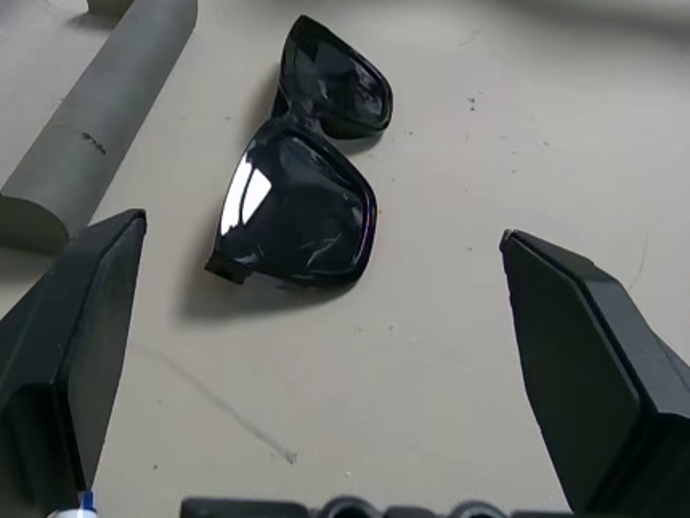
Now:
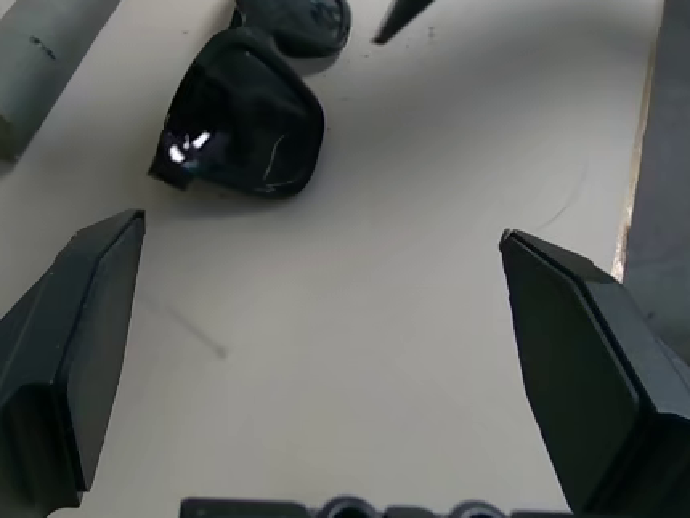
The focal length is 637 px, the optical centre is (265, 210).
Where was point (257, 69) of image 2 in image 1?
[305, 155]
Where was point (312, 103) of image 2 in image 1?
[361, 184]
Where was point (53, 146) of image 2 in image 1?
hidden
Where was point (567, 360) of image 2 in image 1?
on the gripper
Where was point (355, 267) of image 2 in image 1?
[422, 360]
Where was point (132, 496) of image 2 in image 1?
out of view
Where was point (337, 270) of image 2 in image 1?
[404, 364]
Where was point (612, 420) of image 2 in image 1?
on the gripper
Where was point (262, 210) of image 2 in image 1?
[320, 302]
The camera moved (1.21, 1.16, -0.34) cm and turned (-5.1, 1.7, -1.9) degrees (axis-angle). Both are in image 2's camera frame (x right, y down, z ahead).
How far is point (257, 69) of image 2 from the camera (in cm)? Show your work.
Same point in image 1: (305, 155)
Lens distortion: small
Without the rotation = (305, 155) rotated by (5.1, -1.7, 1.9) degrees = (289, 98)
Disparity in x = 289 - 257 = 32 px
Pixels from centre = 289 - 265 = 24 px
Depth = (focal length · move right - pixels from centre · move ahead) / disparity = (637 · 1.21 - 24 · (-0.34)) / 32 = (770.77 - (-8.16)) / 32 = 778.93 / 32 = 24.3 cm
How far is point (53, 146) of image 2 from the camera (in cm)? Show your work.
Same point in image 1: hidden, so can't triangulate
Estimated depth ≈ 22.4 cm
